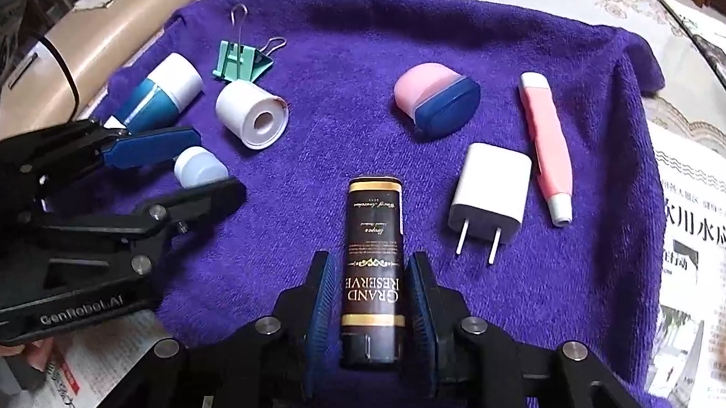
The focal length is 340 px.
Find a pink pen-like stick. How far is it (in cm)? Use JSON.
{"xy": [552, 155], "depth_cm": 13.1}
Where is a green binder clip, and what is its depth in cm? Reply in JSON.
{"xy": [241, 61], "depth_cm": 19.6}
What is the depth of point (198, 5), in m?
0.228
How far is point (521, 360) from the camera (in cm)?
6.6
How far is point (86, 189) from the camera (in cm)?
16.0
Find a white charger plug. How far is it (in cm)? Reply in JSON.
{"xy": [489, 199], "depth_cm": 11.0}
